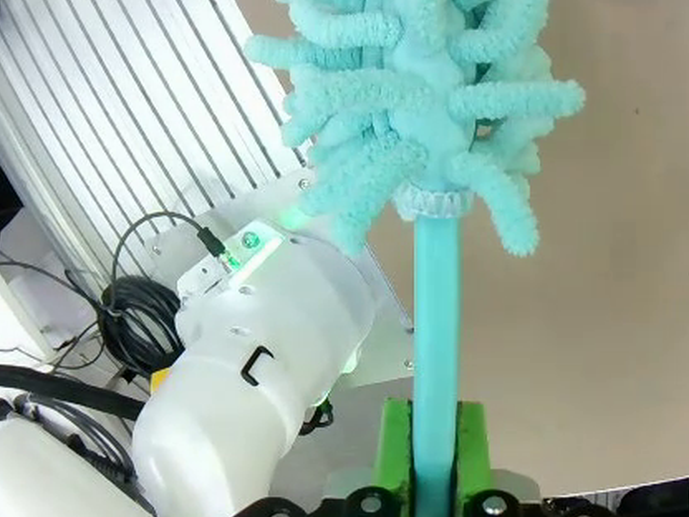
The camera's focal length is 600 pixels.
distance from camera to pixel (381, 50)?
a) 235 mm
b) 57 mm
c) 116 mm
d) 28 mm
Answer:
c)
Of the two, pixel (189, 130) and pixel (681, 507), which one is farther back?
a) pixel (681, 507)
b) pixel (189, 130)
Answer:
a)
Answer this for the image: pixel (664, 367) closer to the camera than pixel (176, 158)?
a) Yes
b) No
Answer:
a)
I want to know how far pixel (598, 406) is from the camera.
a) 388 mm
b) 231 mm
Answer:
a)
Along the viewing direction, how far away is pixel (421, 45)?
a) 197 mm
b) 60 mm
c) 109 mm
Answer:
c)
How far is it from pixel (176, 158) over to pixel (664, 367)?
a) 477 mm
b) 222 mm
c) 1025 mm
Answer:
a)
